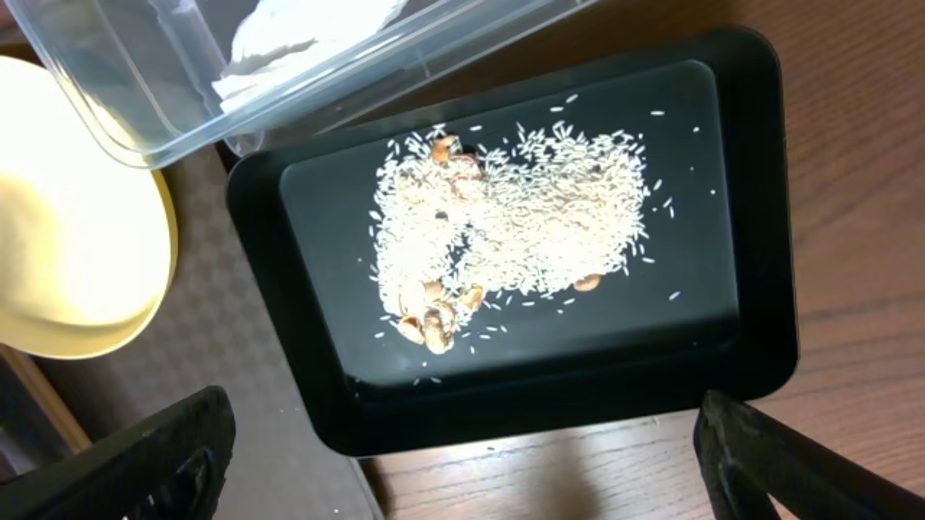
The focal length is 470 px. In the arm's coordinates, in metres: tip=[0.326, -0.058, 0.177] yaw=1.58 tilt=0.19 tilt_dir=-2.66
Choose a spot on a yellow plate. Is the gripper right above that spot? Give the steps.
Yellow plate: pixel (88, 221)
Going straight down, the gripper lands at: (488, 236)
Error right in the image ≈ -0.257 m
Error up in the image ≈ 0.002 m
Image right, in the arm's axes = (cos(yaw), sin(yaw)) = (cos(1.58), sin(1.58)) = (-0.009, 1.000)
Image up, in the arm's axes = (-sin(yaw), cos(yaw)) = (-1.000, -0.009)
Move = error right × image right + error up × image up = -0.257 × (-0.009, 1.000) + 0.002 × (-1.000, -0.009) = (0.000, -0.257) m
Goal = tip + move = (0.326, -0.058) + (0.000, -0.257) = (0.326, -0.315) m
Length of the move = √(0.000² + (-0.257)²) = 0.257 m
Lined up (within 0.02 m)? 0.257 ≥ 0.02, so no
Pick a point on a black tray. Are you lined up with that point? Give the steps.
Black tray: pixel (547, 377)
Going straight down, the gripper lands at: (488, 236)
Error right in the image ≈ 0.039 m
Error up in the image ≈ -0.091 m
Image right, in the arm's axes = (cos(yaw), sin(yaw)) = (cos(1.58), sin(1.58)) = (-0.009, 1.000)
Image up, in the arm's axes = (-sin(yaw), cos(yaw)) = (-1.000, -0.009)
Move = error right × image right + error up × image up = 0.039 × (-0.009, 1.000) + (-0.091) × (-1.000, -0.009) = (0.091, 0.040) m
Goal = tip + move = (0.326, -0.058) + (0.091, 0.040) = (0.417, -0.018) m
Length of the move = √(0.091² + 0.040²) = 0.099 m
Lined up (within 0.02 m)? 0.099 ≥ 0.02, so no
